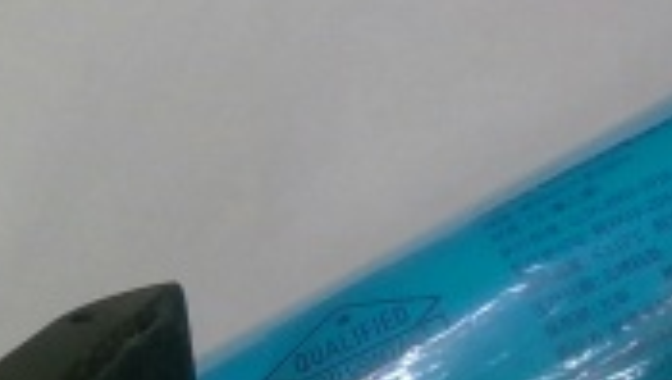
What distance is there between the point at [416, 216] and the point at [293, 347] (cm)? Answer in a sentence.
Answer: The distance is about 7.8 cm.
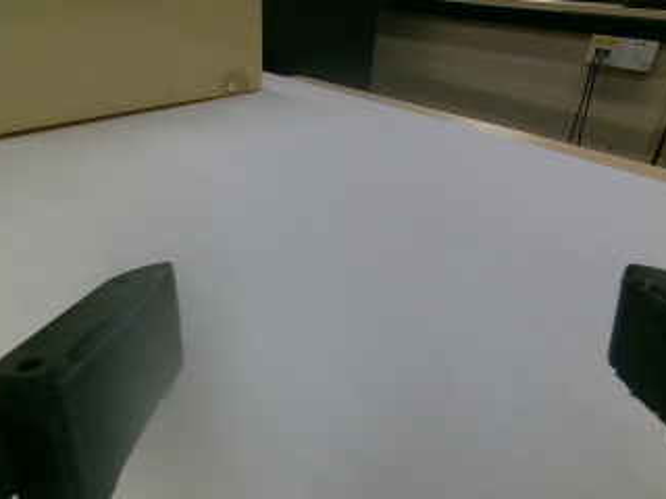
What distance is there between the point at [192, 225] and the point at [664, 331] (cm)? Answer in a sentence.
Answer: The distance is about 27.5 cm.
